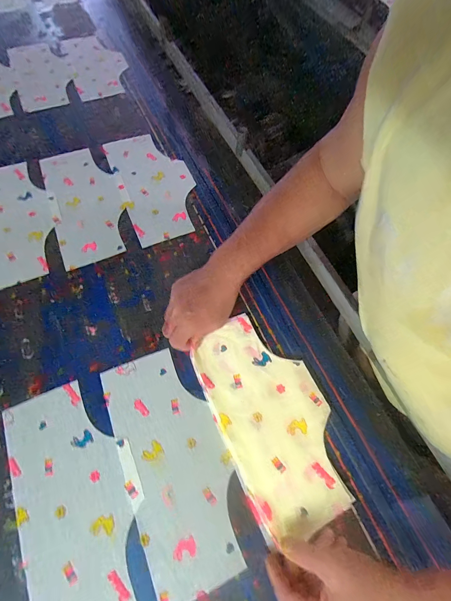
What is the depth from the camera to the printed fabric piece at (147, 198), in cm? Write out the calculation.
Edge pixels: (137, 136), (177, 237)
Real size parallel to the image plane ≈ 23.2 cm
Apparent size = √((177 - 137)² + (237 - 136)²) = 109 px
Focal length ≈ 300 px
Depth = focal length × real size / apparent size = 300 × 23.2 / 109 = 63.9 cm
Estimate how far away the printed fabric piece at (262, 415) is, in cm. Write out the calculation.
Edge pixels: (229, 319), (320, 530)
Real size parallel to the image plane ≈ 34.0 cm
Apparent size = √((320 - 229)² + (530 - 319)²) = 230 px
Depth = focal length × real size / apparent size = 300 × 34.0 / 230 = 44.3 cm
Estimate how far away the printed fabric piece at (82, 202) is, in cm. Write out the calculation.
Edge pixels: (75, 151), (102, 260)
Real size parallel to the image plane ≈ 22.9 cm
Apparent size = √((102 - 75)² + (260 - 151)²) = 112 px
Depth = focal length × real size / apparent size = 300 × 22.9 / 112 = 61.3 cm
